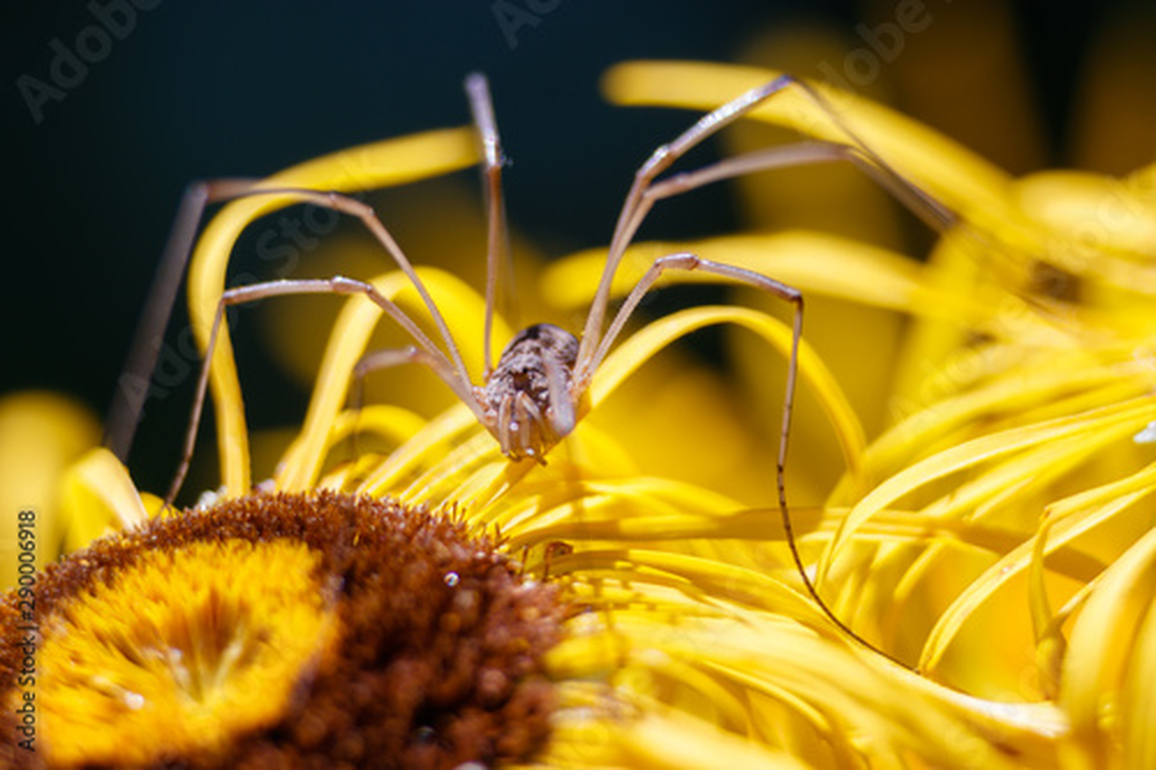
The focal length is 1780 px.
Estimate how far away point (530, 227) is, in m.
0.088
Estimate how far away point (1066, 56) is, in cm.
7.8
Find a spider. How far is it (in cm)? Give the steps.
Location: (537, 352)
Opposite edges: (135, 352), (946, 220)
Apparent size = √((946 - 135)² + (352 - 220)²) = 822 px
Real size ≈ 3.4 cm
Distance = focal length × real size / apparent size = 1780 × 3.4 / 822 = 7.4 cm
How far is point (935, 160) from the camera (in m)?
0.075
